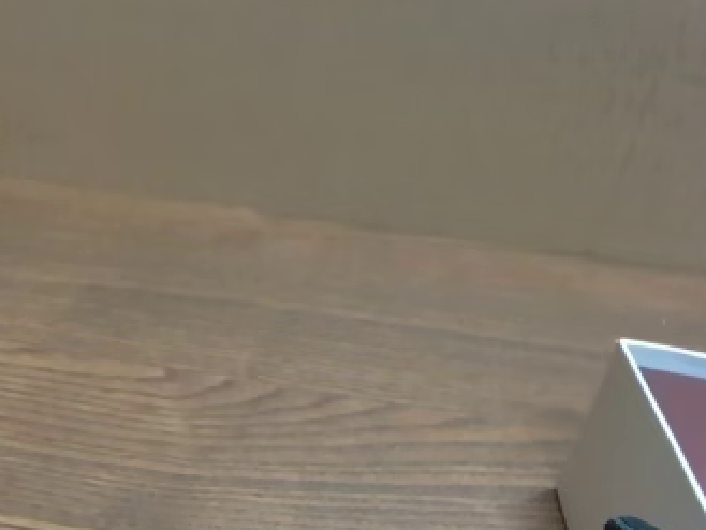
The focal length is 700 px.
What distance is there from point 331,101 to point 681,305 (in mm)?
322

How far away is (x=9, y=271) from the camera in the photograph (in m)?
0.458

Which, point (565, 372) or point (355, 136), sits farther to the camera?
point (355, 136)

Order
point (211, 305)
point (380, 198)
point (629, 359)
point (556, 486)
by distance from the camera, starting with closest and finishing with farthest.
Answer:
point (629, 359) < point (556, 486) < point (211, 305) < point (380, 198)

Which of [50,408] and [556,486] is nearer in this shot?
[50,408]

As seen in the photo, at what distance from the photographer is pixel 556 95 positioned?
579 mm

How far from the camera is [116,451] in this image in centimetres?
32.8

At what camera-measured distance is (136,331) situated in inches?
16.66

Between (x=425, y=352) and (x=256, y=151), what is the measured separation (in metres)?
0.241

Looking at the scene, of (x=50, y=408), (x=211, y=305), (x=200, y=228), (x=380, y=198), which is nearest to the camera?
(x=50, y=408)

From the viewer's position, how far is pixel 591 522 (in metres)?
0.319

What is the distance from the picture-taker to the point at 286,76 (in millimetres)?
566

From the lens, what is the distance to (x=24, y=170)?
0.598 meters

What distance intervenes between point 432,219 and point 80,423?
37.3 cm

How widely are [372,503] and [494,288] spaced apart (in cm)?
26.5

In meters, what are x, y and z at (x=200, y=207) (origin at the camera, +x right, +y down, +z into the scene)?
(-0.136, -0.051, 0.608)

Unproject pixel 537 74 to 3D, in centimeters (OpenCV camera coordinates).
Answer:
(14.1, -14.8, 57.0)

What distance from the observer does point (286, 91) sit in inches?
22.51

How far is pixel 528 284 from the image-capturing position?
579mm

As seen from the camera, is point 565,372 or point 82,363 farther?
point 565,372

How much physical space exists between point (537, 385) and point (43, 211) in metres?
0.399

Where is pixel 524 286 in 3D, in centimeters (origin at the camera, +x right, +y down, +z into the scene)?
(13.3, 1.8, 57.3)

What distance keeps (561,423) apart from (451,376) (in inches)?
2.65
